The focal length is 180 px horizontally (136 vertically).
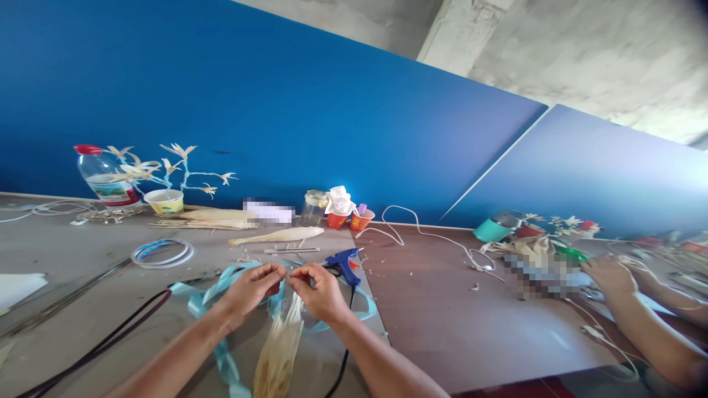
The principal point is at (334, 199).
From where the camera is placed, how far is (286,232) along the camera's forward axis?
0.495 m

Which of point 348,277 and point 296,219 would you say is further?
point 296,219

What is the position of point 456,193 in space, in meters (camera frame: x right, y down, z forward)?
(0.437, -0.029, 0.629)

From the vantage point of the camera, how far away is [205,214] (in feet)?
1.615

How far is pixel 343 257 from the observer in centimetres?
45.2

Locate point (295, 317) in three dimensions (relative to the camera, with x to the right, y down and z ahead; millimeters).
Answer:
(-66, 272, 305)

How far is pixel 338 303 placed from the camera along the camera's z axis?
263 mm

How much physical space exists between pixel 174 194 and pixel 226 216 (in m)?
0.141

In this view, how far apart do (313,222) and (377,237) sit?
0.222 meters

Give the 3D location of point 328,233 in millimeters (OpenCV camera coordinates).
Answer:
(-18, 145, 565)

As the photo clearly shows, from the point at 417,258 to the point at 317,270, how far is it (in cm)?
38.3

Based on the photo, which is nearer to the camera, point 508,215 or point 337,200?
point 337,200

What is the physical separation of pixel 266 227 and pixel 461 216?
719mm

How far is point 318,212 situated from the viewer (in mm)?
553

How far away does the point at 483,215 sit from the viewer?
0.702 meters

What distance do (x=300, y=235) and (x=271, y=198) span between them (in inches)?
7.40

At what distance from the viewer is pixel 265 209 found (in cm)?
56.2

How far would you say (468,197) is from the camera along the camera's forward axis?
2.094 feet

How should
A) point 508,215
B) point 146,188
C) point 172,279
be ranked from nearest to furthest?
point 172,279, point 146,188, point 508,215

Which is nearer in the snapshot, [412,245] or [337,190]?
[337,190]

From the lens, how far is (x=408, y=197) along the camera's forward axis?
0.630 m

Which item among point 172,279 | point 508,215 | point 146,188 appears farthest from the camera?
point 508,215

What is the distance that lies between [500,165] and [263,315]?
2.694ft
